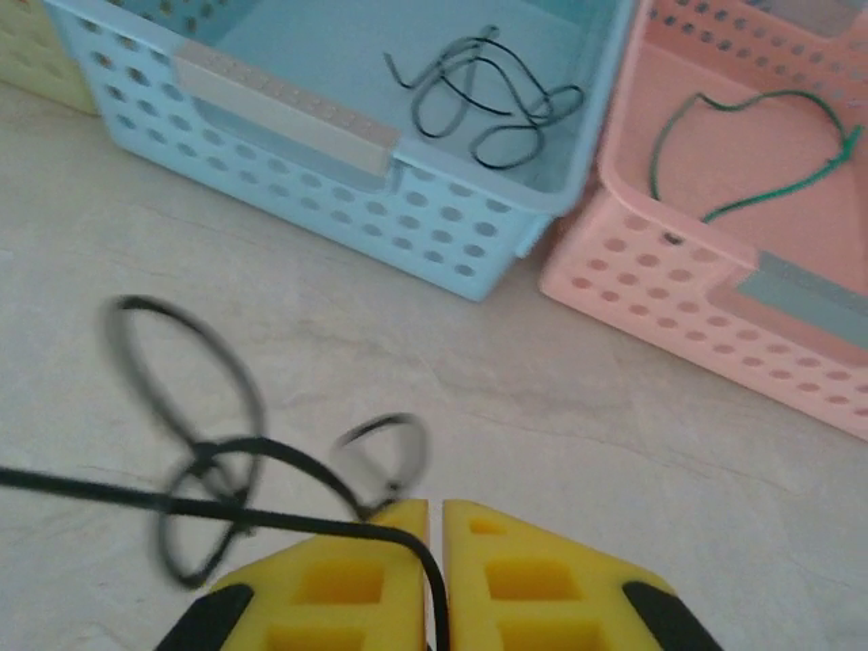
Would the fingertips undershoot the pink basket at pixel (754,294) if the gripper advanced 30 centimetres? Answer yes or no. Answer: no
In this wrist-camera shot, is the blue basket at pixel (269,101) to the right or the left of the pink basket at pixel (754,294)? Answer: left
Can you tell me if the blue basket at pixel (269,101) is right or left of the yellow basket at pixel (37,67) in this shot? Answer: right
Is the blue basket at pixel (269,101) located up or down from the pink basket at pixel (754,294), as seen in the picture? Answer: up
To reach the yellow basket at pixel (37,67) in this image, which way should the pink basket at pixel (754,294) go vertically? Answer: up
